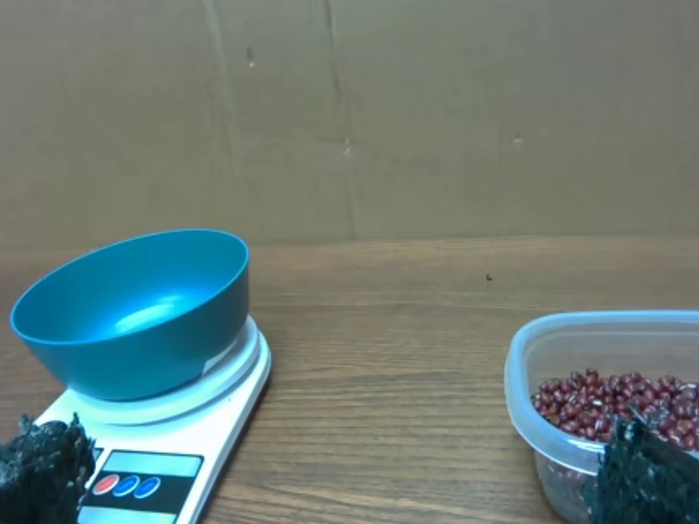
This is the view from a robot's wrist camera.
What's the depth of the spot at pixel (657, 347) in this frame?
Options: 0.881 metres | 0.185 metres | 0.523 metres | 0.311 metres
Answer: 0.311 metres
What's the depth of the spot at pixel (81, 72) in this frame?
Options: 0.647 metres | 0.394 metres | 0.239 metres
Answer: 0.647 metres
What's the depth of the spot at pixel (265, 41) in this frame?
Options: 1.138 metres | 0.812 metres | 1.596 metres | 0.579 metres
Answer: 0.579 metres
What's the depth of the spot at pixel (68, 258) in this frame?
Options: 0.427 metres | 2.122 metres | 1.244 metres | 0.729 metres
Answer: 0.729 metres
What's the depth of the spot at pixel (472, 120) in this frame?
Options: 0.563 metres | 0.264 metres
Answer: 0.563 metres
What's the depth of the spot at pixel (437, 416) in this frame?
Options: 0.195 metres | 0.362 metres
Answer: 0.362 metres
